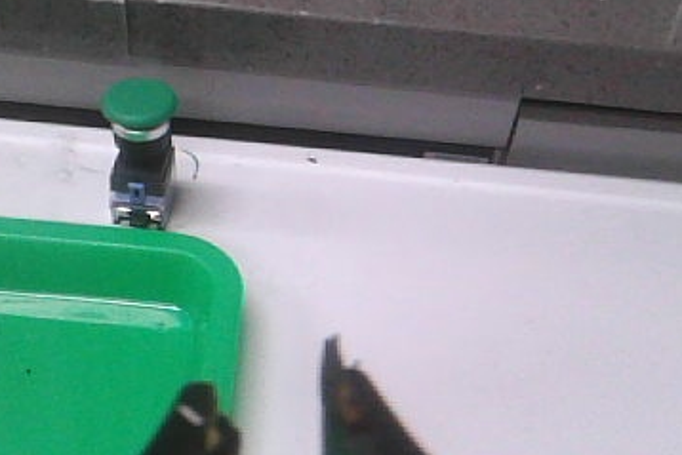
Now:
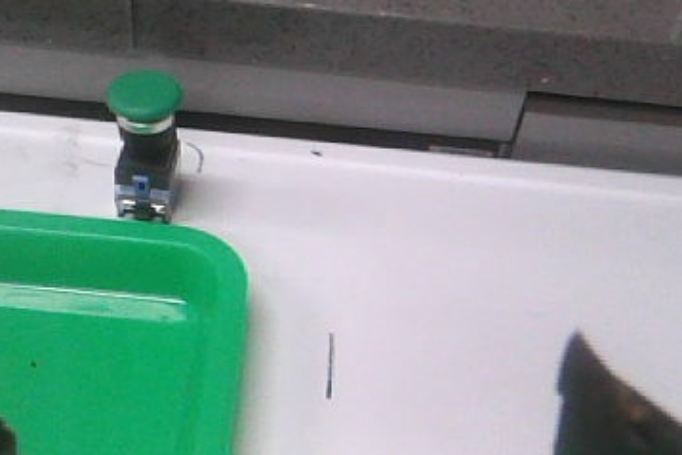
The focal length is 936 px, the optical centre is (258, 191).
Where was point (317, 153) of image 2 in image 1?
[312, 159]
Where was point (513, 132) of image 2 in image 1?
[508, 138]
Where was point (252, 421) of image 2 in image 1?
[247, 428]
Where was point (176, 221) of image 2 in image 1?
[171, 228]
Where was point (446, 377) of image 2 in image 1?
[441, 383]
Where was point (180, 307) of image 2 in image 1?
[175, 314]
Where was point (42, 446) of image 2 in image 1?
[37, 453]
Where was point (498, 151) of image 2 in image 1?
[493, 157]
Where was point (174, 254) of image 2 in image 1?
[169, 261]
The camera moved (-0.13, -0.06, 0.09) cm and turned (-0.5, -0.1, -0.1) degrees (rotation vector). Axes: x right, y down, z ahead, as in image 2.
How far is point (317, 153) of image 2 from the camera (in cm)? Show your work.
Match in image 1: (312, 159)
Lens distortion: small
Corrected for the turn = (312, 159) rotated by (0.5, 0.1, 0.1) degrees = (314, 151)
Disparity in x = 314 - 317 = -3 px, too small to triangulate
Depth by eye ~ 55.9 cm
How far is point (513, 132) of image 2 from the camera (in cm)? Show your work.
Match in image 1: (508, 138)
Lens distortion: small
Corrected for the turn = (508, 138) rotated by (0.5, 0.1, 0.1) degrees = (510, 130)
Disparity in x = 510 - 513 = -3 px, too small to triangulate
Depth by eye ~ 55.9 cm
